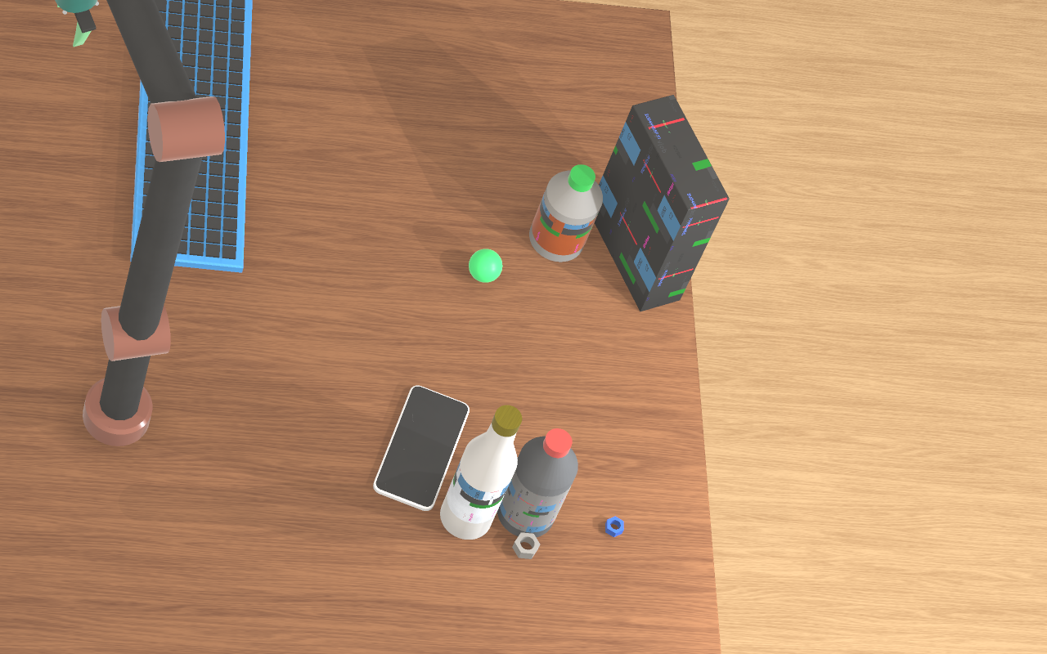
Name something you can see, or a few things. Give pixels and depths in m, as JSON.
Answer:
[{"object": "box", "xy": [658, 203], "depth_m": 3.853}, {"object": "phone", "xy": [421, 448], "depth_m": 3.809}]

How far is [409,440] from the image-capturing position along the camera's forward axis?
381.1 cm

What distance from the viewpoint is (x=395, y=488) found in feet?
12.384

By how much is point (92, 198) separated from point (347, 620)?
0.603 meters

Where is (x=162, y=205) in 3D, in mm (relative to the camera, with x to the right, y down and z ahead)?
(-360, -121, 3331)

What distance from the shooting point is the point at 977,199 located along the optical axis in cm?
531.8

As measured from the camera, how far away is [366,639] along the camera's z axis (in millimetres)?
3679

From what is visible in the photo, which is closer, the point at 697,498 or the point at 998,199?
the point at 697,498

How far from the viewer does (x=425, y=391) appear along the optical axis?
3.848m

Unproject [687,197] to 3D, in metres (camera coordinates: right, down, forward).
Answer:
(0.186, -0.147, 3.798)

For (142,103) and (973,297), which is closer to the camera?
(142,103)

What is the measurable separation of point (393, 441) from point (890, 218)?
165.4cm

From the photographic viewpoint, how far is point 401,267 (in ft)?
12.920

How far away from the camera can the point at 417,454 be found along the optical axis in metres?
3.803

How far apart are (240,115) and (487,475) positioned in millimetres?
608

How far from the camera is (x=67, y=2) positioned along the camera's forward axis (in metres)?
3.593

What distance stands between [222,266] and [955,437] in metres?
1.586

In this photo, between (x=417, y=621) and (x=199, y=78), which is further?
(x=199, y=78)
